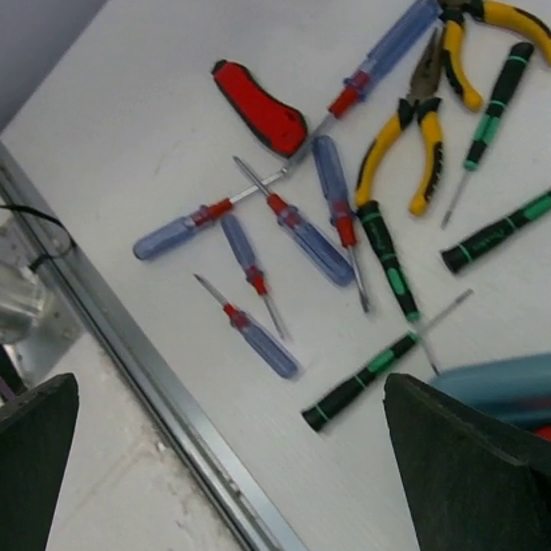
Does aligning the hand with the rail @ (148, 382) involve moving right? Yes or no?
no
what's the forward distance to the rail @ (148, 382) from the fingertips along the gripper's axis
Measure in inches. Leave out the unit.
6.9
